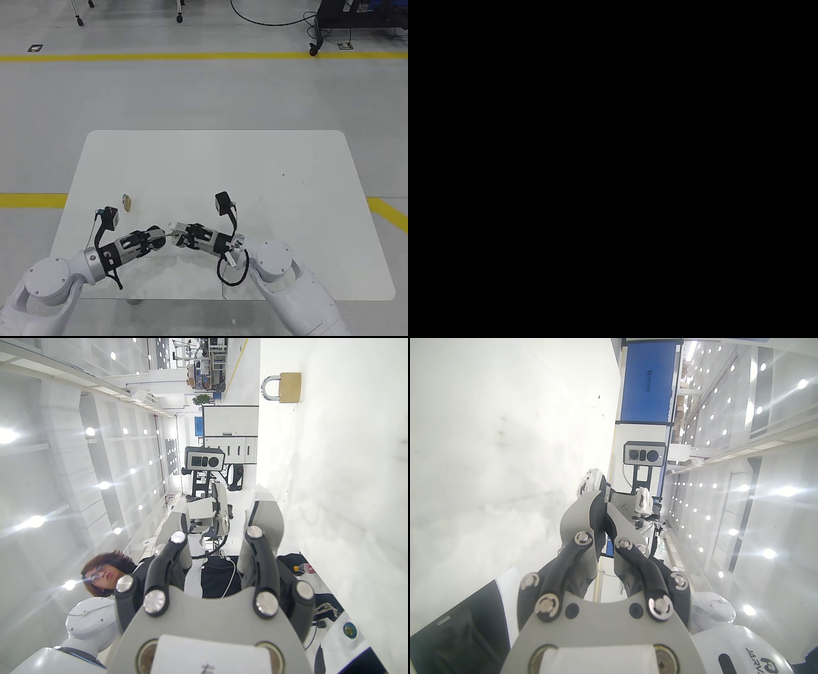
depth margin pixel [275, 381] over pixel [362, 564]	7 in
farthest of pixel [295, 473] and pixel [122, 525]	pixel [122, 525]
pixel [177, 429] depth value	212 in
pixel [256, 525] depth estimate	4 in
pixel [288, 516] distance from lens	12 in
